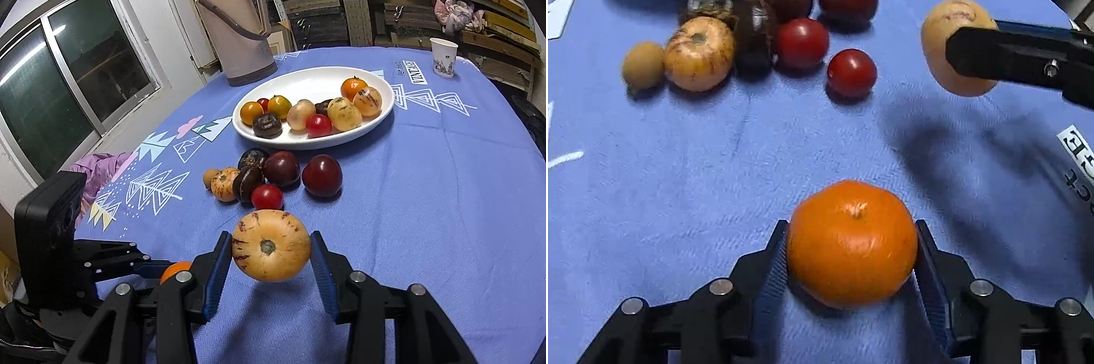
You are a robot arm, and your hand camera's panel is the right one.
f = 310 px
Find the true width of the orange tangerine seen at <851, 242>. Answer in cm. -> 4.5 cm
